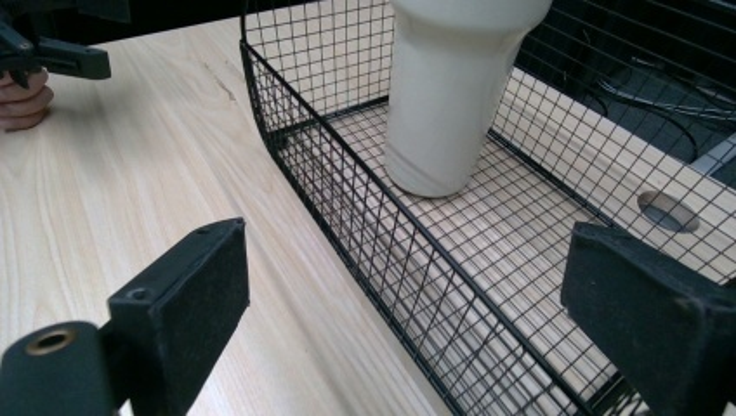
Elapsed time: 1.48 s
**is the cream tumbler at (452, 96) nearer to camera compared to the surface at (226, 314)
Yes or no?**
No.

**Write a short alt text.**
A robot gripper's dark jaws hover over a wooden table by a black wire basket with a pale tumbler in it.

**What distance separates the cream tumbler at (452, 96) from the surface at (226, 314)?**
7.9 inches.

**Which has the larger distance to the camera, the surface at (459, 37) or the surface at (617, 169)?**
The surface at (617, 169).

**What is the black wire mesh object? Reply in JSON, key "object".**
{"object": "basket"}

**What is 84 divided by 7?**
84 divided by 7 is 12.

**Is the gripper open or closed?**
The gripper is open, with its two jaws wide apart.

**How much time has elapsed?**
The elapsed time is 1.48 s.

